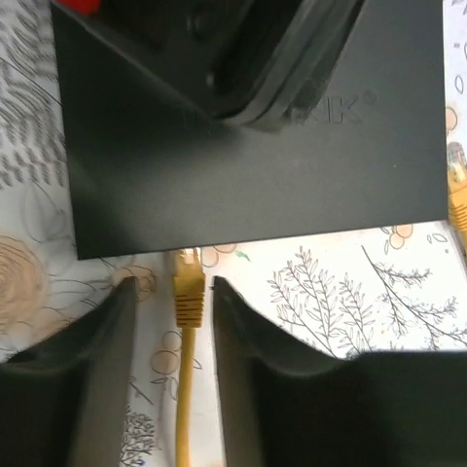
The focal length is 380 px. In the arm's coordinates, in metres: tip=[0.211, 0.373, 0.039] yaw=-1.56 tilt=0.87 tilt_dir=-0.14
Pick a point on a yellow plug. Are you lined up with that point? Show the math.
Yellow plug: pixel (464, 206)
Where the gripper would land if it went straight down: (173, 285)
Error right in the picture ≈ 0.144 m
Error up in the picture ≈ 0.033 m
Picture right, in the arm's axes = (cos(yaw), sin(yaw)) = (cos(-1.56), sin(-1.56)) = (0.011, -1.000)
Picture up, in the arm's axes = (-sin(yaw), cos(yaw)) = (1.000, 0.011)
Move = error right × picture right + error up × picture up = 0.144 × (0.011, -1.000) + 0.033 × (1.000, 0.011) = (0.035, -0.144) m
Goal = tip + move = (0.211, 0.373) + (0.035, -0.144) = (0.246, 0.229) m
Length of the move = √(0.035² + (-0.144)²) = 0.148 m
Lined up (within 0.02 m)? 0.148 ≥ 0.02, so no
